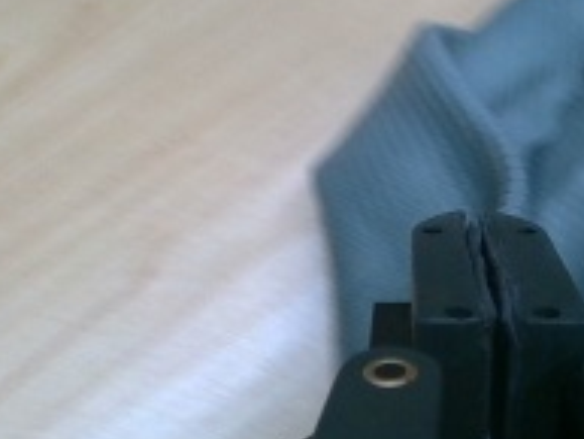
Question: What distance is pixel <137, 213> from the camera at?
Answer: 18.4 centimeters

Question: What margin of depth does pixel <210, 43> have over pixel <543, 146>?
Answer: 4.4 centimeters

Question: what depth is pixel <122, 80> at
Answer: 20.8 centimeters

